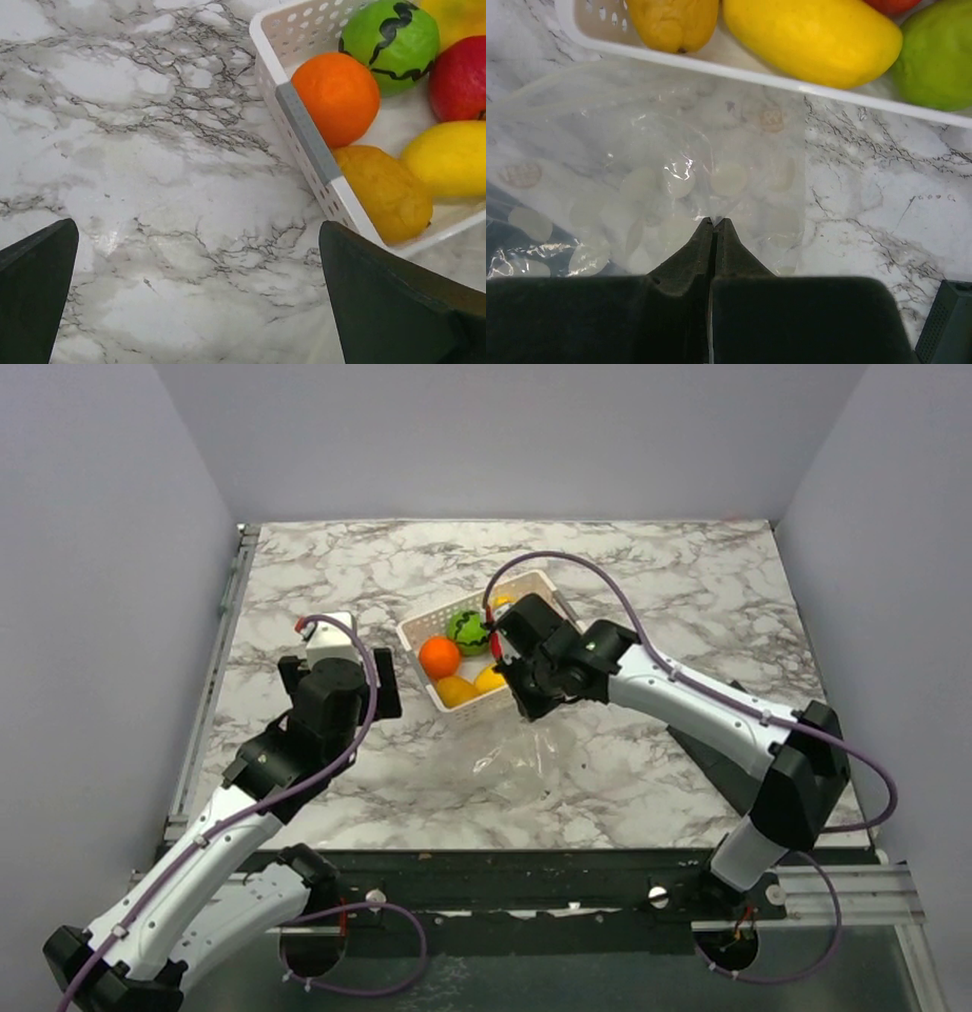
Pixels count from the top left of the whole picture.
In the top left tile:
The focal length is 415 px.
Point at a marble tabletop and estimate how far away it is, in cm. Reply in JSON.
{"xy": [86, 78], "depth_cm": 38.9}
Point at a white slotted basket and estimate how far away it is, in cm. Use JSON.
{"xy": [303, 136], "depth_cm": 29.3}
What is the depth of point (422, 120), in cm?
39.3
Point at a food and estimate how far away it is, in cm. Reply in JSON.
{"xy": [482, 78], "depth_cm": 32.8}
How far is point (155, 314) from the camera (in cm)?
33.7
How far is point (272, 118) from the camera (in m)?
0.387
